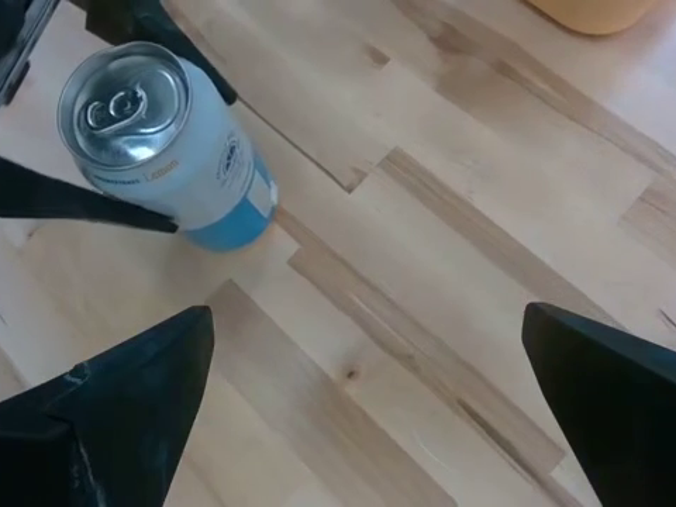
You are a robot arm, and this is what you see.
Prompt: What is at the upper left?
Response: A drink can

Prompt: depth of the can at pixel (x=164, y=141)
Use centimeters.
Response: about 18 cm

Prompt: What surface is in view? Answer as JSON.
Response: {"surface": "light wood planks"}

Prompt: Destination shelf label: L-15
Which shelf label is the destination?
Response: The destination shelf label is L-15.

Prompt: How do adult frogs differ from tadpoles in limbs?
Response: Adult frogs have four legs, while young tadpoles have none.

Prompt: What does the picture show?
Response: A view from a gripper's camera shows a drink can between black fingers at the upper left, with a pale orange object partly visible at the top right.

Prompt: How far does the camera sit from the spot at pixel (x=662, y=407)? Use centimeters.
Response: about 7 cm

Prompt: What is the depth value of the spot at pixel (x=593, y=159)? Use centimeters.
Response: about 27 cm

